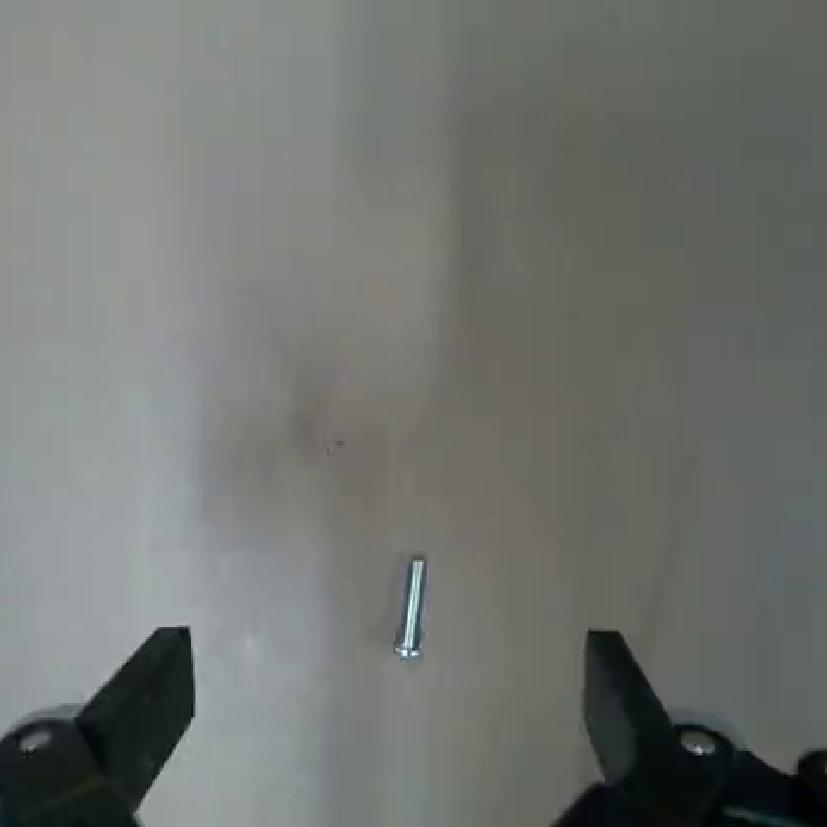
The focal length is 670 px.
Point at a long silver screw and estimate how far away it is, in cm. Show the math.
Pixel: (409, 645)
Edge pixels: (407, 659), (414, 557)
Size in the image = sqrt((414 - 407)^2 + (659 - 557)^2) = 102 px
Physical size ≈ 3.5 cm
Distance from the camera = focal length * physical size / size in the image = 670 * 3.5 / 102 = 23.0 cm
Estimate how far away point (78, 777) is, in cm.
8.3
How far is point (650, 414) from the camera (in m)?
0.216
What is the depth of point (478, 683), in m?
0.232
